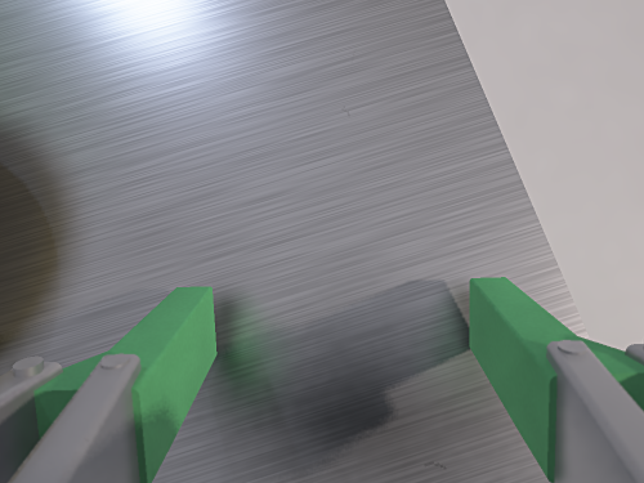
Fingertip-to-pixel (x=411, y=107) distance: 3 inches.
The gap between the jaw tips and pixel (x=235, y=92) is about 3 inches.
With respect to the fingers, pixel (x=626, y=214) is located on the right.
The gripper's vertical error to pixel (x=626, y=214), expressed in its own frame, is 1 inch up.
